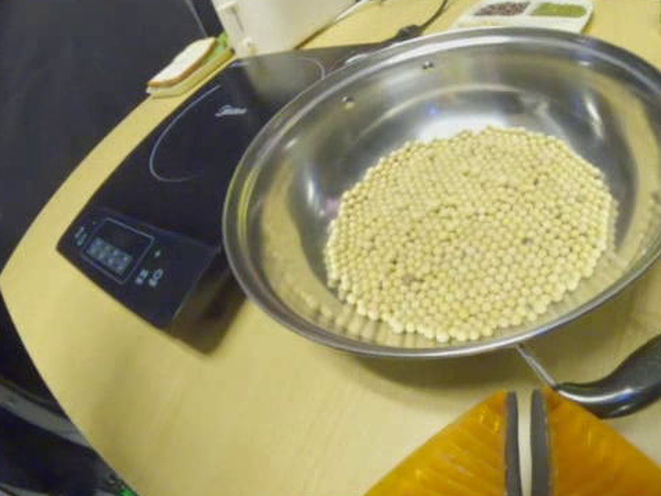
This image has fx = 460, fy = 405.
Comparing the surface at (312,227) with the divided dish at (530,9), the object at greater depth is the divided dish at (530,9).
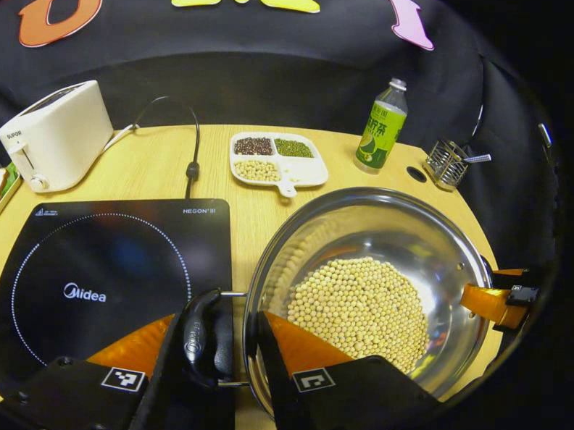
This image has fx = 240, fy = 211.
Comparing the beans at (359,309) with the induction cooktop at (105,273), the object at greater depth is the beans.
